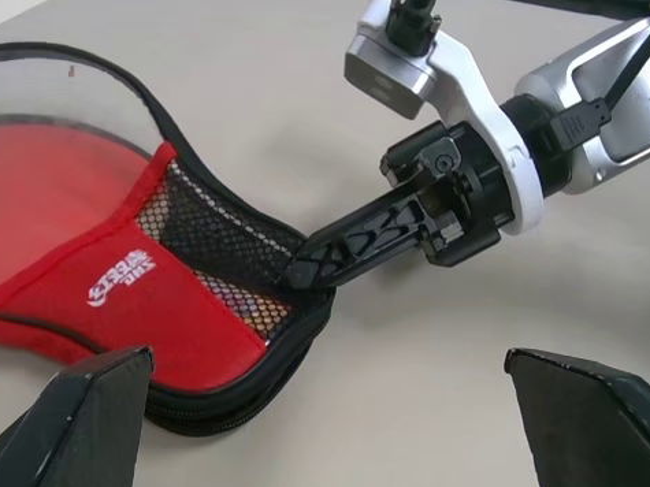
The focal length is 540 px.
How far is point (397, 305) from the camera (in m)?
0.278
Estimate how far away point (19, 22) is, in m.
0.474
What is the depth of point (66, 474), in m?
0.064
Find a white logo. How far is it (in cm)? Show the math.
Pixel: (122, 275)
Edges: (88, 299), (148, 255)
Size in pixels = √((148 - 88)² + (299 - 255)²) = 74 px
True size ≈ 3.6 cm
Depth = focal length × true size / size in pixels = 540 × 3.6 / 74 = 26.3 cm
